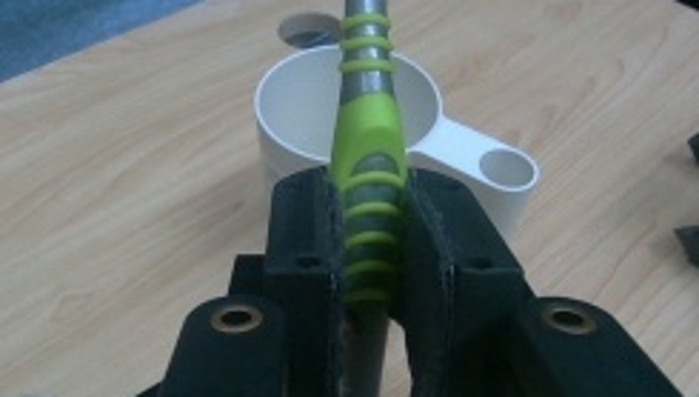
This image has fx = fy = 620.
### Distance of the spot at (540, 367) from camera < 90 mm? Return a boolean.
True

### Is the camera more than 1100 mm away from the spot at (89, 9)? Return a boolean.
True

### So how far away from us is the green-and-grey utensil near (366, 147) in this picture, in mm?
105 mm.

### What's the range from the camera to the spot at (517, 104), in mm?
411 mm.

